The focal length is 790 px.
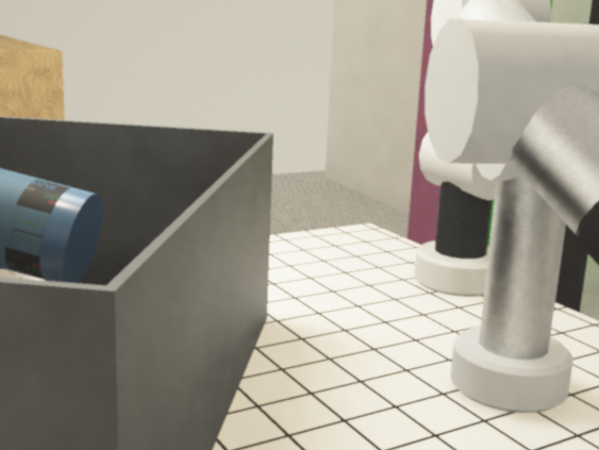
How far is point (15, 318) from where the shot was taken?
0.982 feet

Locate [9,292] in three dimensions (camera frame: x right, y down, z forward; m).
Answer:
(-0.109, 0.025, 0.297)

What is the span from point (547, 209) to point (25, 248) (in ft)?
1.129

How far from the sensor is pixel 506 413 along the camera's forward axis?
56.5 cm

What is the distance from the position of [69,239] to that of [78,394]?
0.195m

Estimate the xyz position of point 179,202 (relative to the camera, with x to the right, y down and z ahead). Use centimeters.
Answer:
(-10.6, -2.0, 69.6)

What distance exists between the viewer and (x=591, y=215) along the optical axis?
0.330 m

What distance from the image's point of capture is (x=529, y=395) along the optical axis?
21.98 inches

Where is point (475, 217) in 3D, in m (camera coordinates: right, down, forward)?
(0.177, -0.007, 0.791)

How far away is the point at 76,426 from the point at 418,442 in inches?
10.97

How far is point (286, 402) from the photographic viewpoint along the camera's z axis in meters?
0.567

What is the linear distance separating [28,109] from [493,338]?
1.401m

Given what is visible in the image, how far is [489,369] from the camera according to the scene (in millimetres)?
562

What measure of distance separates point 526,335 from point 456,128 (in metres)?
0.257

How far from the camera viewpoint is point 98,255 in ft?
2.356

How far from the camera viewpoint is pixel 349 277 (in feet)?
2.757

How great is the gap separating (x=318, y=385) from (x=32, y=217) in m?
0.245

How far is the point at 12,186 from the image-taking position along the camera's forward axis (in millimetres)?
491
